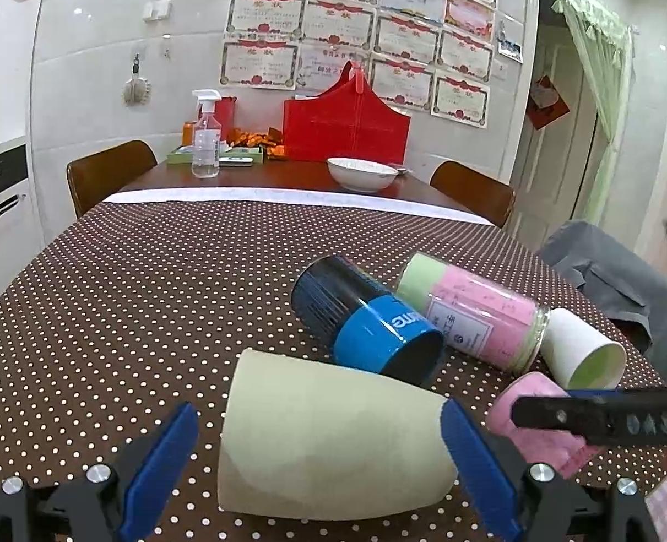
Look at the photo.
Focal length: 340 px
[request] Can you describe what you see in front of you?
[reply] Several cups and containers lie on their sides on a brown polka-dot tablecloth, with a red bag, a white bowl and a spray bottle farther back and certificates on the wall.
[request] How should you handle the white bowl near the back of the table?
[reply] Grip it gently by the rim and keep it level, since it could break if dropped.
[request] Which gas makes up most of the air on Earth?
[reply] Nitrogen
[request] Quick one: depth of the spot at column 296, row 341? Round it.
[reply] 11 in
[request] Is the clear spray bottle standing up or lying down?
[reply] Standing upright
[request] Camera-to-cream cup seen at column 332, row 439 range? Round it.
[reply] 5 in
